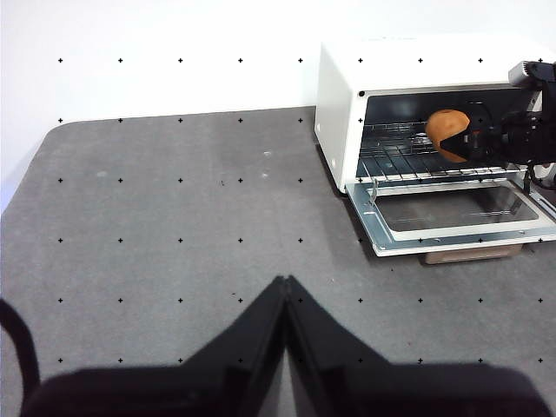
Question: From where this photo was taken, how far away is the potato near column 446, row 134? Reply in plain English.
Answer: Roughly 23.3 inches from the viewpoint.

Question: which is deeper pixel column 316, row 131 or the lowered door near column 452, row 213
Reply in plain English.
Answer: Pixel column 316, row 131 is farther.

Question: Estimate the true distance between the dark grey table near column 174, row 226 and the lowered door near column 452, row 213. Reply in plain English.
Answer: I get 17.2 inches.

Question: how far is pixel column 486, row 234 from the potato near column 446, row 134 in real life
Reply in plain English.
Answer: Close to 6.3 inches.

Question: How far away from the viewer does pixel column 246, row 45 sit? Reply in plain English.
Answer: Looks like 32.1 inches.

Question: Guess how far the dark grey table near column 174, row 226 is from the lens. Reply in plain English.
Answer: It's 23.7 inches away.

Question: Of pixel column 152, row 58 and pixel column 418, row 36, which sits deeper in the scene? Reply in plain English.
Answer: Farther: pixel column 152, row 58

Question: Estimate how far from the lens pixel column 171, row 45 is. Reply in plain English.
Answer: About 31.0 inches from the camera.

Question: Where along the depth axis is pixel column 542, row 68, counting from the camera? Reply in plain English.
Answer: Close to 18.3 inches.

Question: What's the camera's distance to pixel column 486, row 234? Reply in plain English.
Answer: About 20.8 inches.

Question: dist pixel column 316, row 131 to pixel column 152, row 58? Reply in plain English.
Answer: Close to 14.3 inches.

